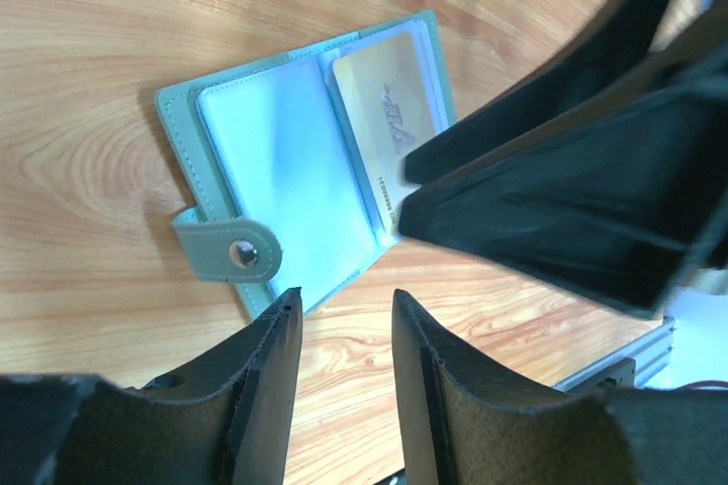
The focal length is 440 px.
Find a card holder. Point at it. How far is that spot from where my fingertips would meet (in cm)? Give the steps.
Where the fingertips would meet: at (345, 298), depth ≈ 14.9 cm
Card holder: at (257, 120), depth ≈ 16.1 cm
Ahead = object depth - fingertip depth = 16.1 - 14.9 = 1.2 cm
Right of the fingertips ≈ -3.3 cm
Down from the fingertips ≈ -6.4 cm
Distance = √(ahead² + right² + down²) = √(1.2² + (-3.3)² + (-6.4)²) = 7.3 cm
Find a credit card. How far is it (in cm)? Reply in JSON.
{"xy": [378, 73], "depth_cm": 19.9}
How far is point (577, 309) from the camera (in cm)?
41.1
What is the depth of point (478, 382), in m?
0.075
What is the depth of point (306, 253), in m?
0.183
